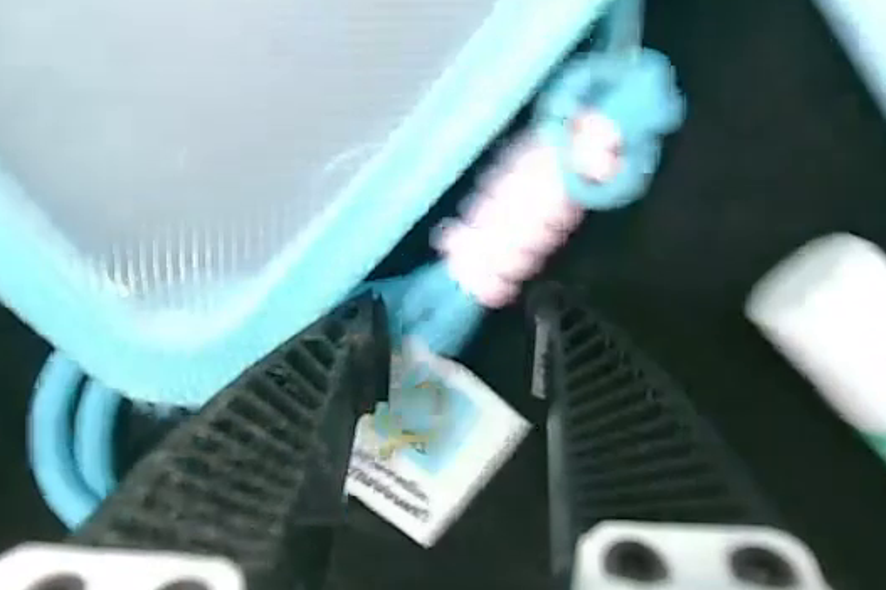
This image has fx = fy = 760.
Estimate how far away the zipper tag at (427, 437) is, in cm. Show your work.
Real span ~ 3.1 cm
Edges: (376, 513), (473, 373)
Span in pixels = sqrt((473 - 376)**2 + (513 - 373)**2) = 170 px
Depth = focal length * real span / span in pixels = 760 * 3.1 / 170 = 13.9 cm
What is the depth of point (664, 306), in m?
0.129
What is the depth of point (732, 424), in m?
0.129
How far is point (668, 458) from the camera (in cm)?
9.3
